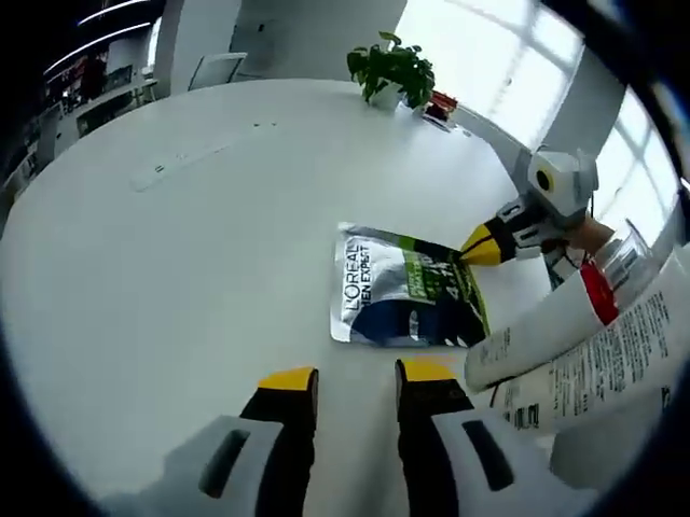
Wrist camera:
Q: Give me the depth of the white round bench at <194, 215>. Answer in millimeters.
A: Its depth is about 178 millimeters.
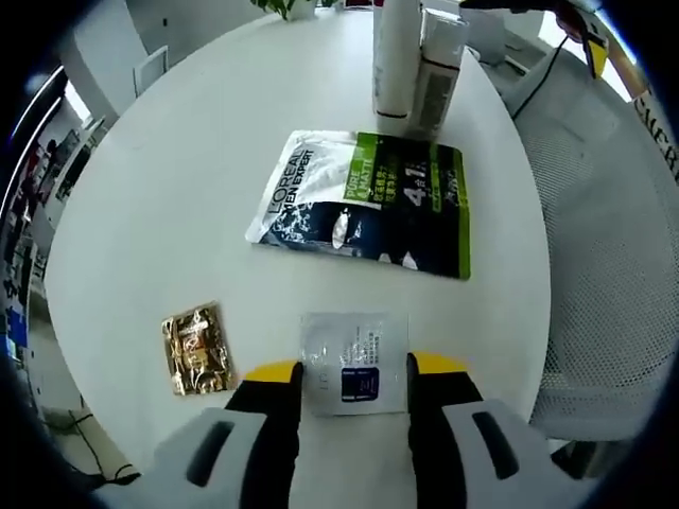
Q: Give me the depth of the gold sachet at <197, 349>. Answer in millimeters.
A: Its depth is about 126 millimeters.
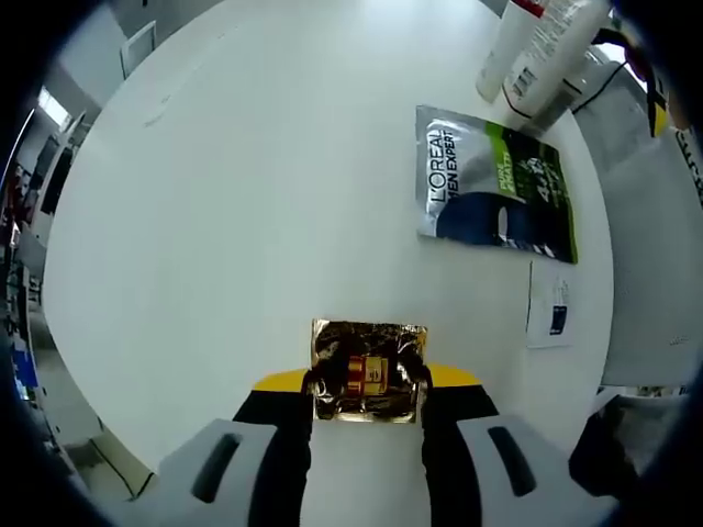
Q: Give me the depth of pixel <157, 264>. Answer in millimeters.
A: Its depth is about 139 millimeters.
